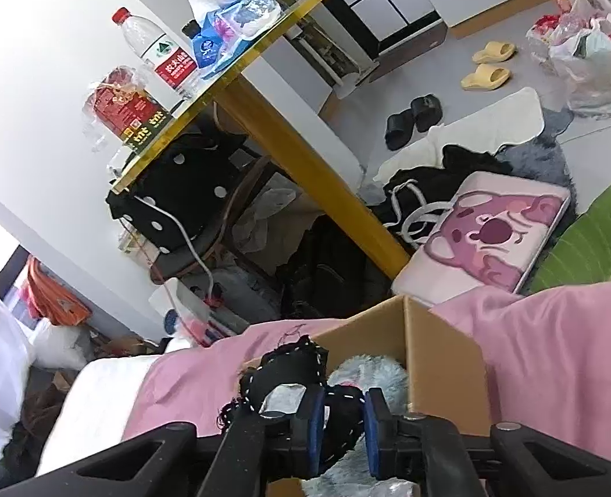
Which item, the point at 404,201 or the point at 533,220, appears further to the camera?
the point at 404,201

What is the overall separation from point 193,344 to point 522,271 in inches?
33.12

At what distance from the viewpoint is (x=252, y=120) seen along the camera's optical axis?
78.7cm

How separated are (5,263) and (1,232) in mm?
206

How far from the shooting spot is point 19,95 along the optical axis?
3.843 ft

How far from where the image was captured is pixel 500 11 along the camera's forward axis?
178.3 centimetres

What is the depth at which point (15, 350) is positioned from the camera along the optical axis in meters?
1.962

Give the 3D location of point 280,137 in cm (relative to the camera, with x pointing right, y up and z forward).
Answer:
(-4.9, 21.3, 81.4)

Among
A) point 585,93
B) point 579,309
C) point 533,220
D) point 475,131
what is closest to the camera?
point 579,309

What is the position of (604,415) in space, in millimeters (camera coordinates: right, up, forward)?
(164, -89, 184)

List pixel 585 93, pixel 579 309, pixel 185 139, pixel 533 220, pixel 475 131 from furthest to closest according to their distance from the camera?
pixel 475 131 → pixel 185 139 → pixel 585 93 → pixel 533 220 → pixel 579 309

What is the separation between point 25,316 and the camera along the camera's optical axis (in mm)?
2084

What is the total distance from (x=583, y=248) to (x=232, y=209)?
0.865m

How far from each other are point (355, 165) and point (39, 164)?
1151mm

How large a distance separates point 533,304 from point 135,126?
677 millimetres

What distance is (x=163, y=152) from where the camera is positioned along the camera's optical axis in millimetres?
1129

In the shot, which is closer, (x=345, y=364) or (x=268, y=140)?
(x=345, y=364)

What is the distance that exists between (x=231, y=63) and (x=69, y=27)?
1056 mm

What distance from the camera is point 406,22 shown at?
2.492m

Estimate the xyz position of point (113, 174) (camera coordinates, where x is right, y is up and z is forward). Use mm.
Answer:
(-552, 219, 1151)

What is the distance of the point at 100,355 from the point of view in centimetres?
211.7

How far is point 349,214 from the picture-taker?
0.916 m
